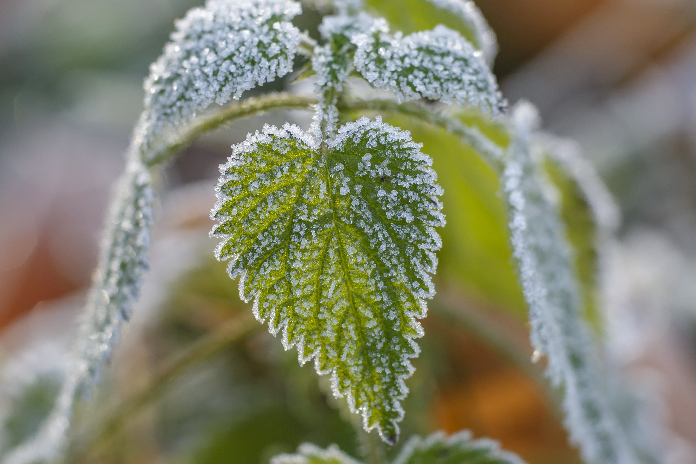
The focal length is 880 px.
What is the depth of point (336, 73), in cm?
12.7
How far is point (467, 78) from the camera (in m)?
0.129
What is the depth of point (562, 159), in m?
0.191
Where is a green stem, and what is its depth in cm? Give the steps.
Position in the image: (224, 119)
Opposite edges: (142, 155), (312, 97)
Apparent span = sqrt((312 - 142)^2 + (155 - 97)^2) = 180 px
Physical span ≈ 2.8 cm
Depth = focal length * physical span / apparent span = 880 * 2.8 / 180 = 13.7 cm
